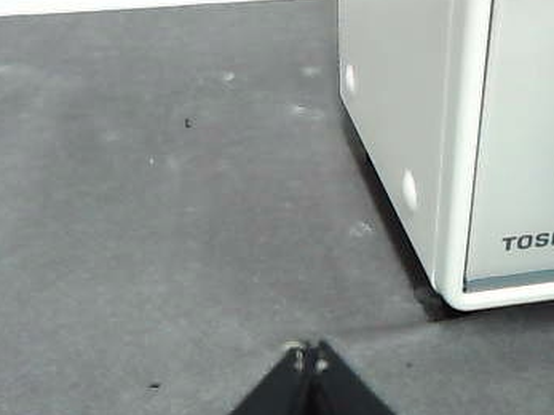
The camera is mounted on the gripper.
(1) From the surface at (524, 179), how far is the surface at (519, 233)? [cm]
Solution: 2.4
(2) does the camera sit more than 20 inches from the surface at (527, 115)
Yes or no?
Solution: No.
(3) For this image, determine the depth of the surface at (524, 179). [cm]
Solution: 24.1
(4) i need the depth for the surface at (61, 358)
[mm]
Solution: 301
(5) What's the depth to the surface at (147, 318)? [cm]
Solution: 31.8
